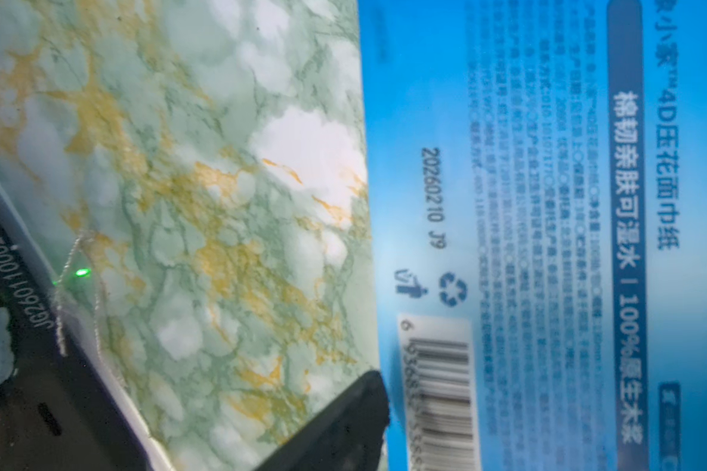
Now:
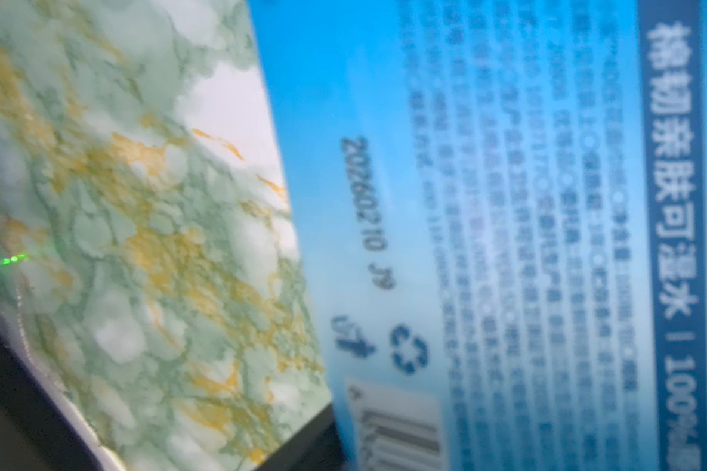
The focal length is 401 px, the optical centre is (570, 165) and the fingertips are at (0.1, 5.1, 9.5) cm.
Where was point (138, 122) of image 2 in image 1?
[217, 153]
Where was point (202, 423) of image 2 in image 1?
[244, 414]
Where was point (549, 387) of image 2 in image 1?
[545, 313]
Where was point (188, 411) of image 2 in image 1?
[233, 402]
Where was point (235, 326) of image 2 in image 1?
[282, 324]
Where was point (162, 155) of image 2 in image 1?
[235, 180]
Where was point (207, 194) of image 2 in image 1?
[269, 211]
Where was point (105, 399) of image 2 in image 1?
[160, 393]
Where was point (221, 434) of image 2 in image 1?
[260, 424]
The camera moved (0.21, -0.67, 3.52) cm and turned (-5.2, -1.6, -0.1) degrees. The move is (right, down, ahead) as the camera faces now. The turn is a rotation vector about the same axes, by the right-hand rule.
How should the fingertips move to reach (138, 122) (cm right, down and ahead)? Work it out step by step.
In image 1: (217, 153)
Lens distortion: small
Without the rotation = (217, 153) rotated by (5.2, 1.6, 0.1) degrees = (234, 116)
Shift in x = 234 - 138 = 96 px
Pixels from centre = 234 - 570 = -336 px
Depth = (focal length * move right - pixels from centre * move ahead) / shift = (401 * 0.21 - (-336) * 3.52) / 96 = (84.21 - (-1182.72)) / 96 = 1266.93 / 96 = 13.2 cm
Right of the camera = (x - centre x) * depth / focal length = (138 - 570) * 13.2 / 401 = -14.2 cm
Down from the camera = (y - centre y) * depth / focal length = (122 - 165) * 13.2 / 401 = -1.4 cm
Offset = (right, down, depth) - fingertips = (-14.2, -1.4, 13.2) - (0.1, 5.1, 9.5) = (-14.3, -6.5, 3.7) cm
Between the fingers? no
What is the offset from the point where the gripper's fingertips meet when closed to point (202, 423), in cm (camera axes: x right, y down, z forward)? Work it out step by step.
In image 1: (244, 414)
Lens distortion: small
Without the rotation = (244, 414) rotated by (5.2, 1.6, 0.1) degrees = (277, 361)
Shift in x = 277 - 202 = 75 px
Pixels from centre = 277 - 570 = -293 px
Depth = (focal length * move right - pixels from centre * move ahead) / shift = (401 * 0.21 - (-293) * 3.52) / 75 = (84.21 - (-1031.36)) / 75 = 1115.57 / 75 = 14.9 cm
Right of the camera: about -13.8 cm
Down from the camera: about 9.0 cm
Offset = (right, down, depth) - fingertips = (-13.8, 9.0, 14.9) - (0.1, 5.1, 9.5) = (-13.9, 3.9, 5.4) cm
Between the fingers? no
